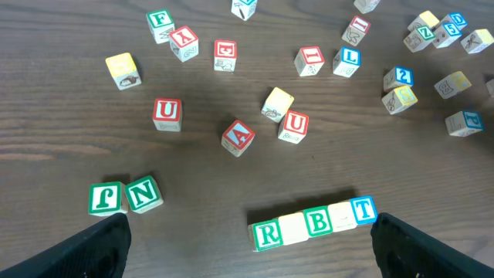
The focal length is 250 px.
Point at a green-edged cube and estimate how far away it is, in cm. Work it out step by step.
Location: (160, 22)
Edge pixels: (151, 29), (173, 22)
Size in pixels = √((173 − 151)² + (29 − 22)²) = 23 px
Actual size ≈ 3.2 cm
Depth = focal length × actual size ÷ size in pixels = 250 × 3.2 ÷ 23 = 34.8 cm
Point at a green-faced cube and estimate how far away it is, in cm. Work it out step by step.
Location: (109, 204)
Edge pixels: (89, 201), (123, 197)
Size in pixels = √((123 − 89)² + (201 − 197)²) = 34 px
Actual size ≈ 3.3 cm
Depth = focal length × actual size ÷ size in pixels = 250 × 3.3 ÷ 34 = 24.3 cm
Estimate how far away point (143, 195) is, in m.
0.26
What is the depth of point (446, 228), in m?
0.34
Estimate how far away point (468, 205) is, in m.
0.35
